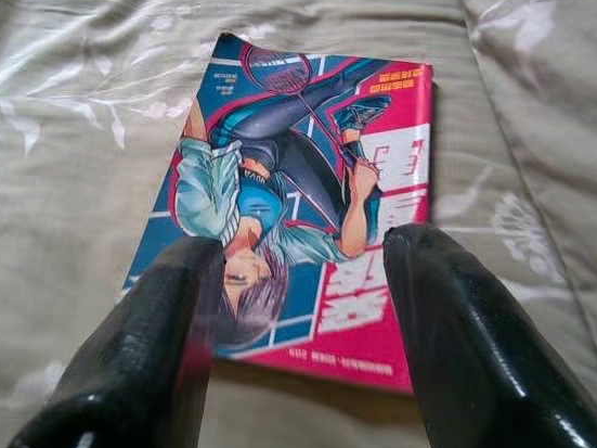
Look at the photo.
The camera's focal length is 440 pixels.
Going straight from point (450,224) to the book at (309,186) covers 82 mm.
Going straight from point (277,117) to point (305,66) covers 50 mm.
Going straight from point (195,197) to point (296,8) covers 193 mm.
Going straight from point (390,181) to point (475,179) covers 53 mm.
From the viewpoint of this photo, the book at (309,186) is 247 mm away.
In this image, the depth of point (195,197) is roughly 241 mm.
